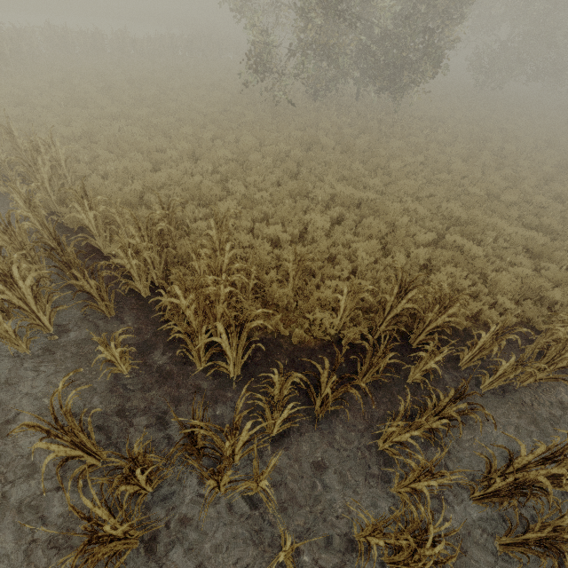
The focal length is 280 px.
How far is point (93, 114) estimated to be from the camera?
13.4 m

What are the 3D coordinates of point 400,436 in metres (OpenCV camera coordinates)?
(1.63, 2.12, 3.96)

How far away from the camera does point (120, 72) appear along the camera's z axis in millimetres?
18734

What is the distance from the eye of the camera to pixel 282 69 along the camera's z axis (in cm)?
1487

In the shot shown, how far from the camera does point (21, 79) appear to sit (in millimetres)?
15305

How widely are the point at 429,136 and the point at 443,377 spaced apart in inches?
619

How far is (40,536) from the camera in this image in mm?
3496

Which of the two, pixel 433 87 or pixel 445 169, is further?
pixel 433 87

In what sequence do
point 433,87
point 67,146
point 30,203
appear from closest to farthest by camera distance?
1. point 30,203
2. point 67,146
3. point 433,87

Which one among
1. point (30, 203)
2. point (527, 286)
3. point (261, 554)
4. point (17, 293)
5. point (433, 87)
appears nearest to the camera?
point (261, 554)

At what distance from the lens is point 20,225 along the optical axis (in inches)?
208

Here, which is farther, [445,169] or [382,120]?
[382,120]

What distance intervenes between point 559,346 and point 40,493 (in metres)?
8.33

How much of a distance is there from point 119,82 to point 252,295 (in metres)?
17.9

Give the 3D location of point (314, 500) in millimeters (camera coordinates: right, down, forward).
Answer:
(435, 3071, 4035)

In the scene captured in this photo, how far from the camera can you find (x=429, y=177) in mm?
12328

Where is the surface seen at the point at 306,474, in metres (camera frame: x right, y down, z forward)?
(0.34, 2.84, 4.24)

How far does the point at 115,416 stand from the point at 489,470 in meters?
5.76

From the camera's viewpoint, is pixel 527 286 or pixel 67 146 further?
pixel 67 146

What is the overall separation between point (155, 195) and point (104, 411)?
670cm

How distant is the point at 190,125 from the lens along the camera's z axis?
498 inches

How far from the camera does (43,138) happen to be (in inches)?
330
